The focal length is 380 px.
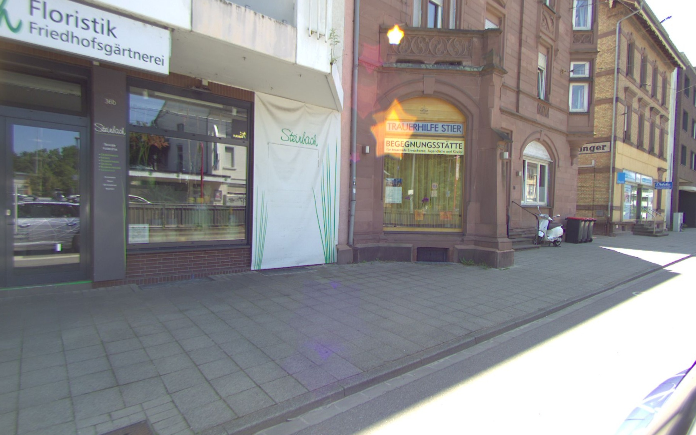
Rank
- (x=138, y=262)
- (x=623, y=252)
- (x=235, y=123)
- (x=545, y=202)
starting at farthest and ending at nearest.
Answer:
(x=545, y=202), (x=623, y=252), (x=235, y=123), (x=138, y=262)

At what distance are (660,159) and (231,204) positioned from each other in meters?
32.3

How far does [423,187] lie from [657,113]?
26.4 meters

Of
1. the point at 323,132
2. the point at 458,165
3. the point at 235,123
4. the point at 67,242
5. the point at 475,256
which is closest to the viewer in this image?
the point at 67,242

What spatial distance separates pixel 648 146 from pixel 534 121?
1654 cm

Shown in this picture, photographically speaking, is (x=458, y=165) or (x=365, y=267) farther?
(x=458, y=165)

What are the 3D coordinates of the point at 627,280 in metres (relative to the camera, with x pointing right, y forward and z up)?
(6.06, 8.37, -1.33)

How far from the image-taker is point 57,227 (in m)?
7.10

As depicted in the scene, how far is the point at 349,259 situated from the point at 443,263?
7.34ft

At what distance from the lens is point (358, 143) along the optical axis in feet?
29.0

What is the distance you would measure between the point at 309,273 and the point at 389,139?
409 cm

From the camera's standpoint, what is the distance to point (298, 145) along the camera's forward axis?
305 inches

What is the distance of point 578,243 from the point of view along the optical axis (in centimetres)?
1533

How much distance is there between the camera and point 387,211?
1003cm

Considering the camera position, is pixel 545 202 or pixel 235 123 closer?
pixel 235 123

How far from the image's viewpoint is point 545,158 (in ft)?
51.4

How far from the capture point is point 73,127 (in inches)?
210

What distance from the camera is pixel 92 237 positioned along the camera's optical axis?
215 inches

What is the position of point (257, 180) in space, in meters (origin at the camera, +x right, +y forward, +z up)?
(-1.71, 7.15, 0.67)

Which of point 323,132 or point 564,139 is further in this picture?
point 564,139

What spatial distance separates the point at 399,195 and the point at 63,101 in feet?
23.0

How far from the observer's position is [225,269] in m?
6.87

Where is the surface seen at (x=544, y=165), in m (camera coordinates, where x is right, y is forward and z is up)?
(8.37, 16.35, 2.13)
